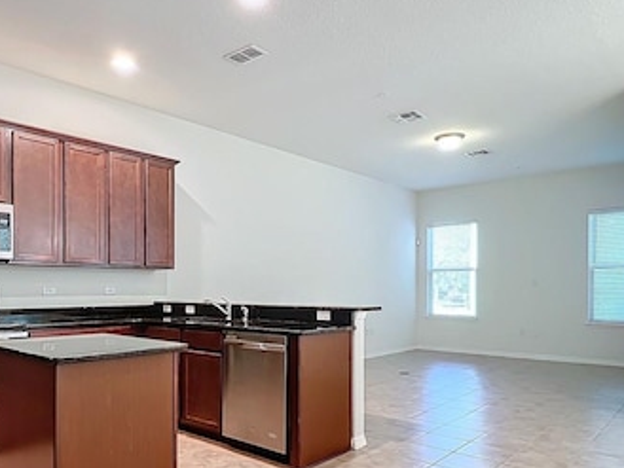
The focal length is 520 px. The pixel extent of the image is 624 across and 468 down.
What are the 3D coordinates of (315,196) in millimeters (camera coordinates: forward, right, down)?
(7782, 7, -515)

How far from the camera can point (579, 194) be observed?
866 cm

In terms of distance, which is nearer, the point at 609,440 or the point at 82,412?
the point at 82,412

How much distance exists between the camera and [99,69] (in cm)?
441

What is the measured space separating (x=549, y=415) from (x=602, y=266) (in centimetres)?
429

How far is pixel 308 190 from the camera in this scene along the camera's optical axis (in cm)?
764

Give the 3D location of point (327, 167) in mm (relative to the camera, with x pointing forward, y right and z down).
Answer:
(8043, 176, -955)

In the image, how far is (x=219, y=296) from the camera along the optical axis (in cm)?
599

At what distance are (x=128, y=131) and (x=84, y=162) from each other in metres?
0.89

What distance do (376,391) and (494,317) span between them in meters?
4.09

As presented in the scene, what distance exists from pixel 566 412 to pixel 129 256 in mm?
4432

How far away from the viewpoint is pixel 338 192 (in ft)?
27.1

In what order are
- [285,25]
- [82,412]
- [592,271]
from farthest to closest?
[592,271] → [285,25] → [82,412]

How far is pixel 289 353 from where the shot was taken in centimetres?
334

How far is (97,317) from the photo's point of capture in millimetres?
4535

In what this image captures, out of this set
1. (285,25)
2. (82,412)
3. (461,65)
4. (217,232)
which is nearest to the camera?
(82,412)

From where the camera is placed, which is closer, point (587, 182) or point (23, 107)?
point (23, 107)

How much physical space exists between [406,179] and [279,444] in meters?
6.52

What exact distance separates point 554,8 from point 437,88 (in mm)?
1443

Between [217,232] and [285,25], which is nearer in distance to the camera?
[285,25]

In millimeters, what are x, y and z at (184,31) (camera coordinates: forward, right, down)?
(3829, -940, -1436)

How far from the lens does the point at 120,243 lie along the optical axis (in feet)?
15.3

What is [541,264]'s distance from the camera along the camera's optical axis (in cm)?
892
